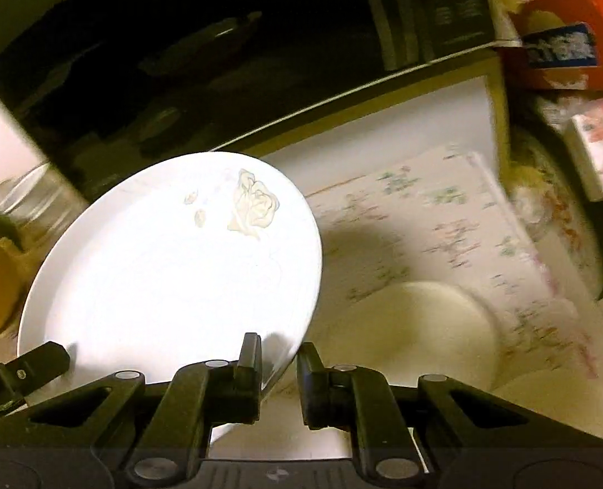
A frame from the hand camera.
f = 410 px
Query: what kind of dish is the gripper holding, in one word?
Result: plate
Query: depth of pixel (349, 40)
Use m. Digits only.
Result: 0.308
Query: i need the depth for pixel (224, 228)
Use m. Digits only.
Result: 0.198
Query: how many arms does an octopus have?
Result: eight arms
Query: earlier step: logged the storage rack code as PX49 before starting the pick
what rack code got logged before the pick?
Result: PX49
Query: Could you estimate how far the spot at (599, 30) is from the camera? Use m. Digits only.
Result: 0.323
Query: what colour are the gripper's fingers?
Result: the gripper's fingers are black.
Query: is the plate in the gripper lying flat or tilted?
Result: tilted up
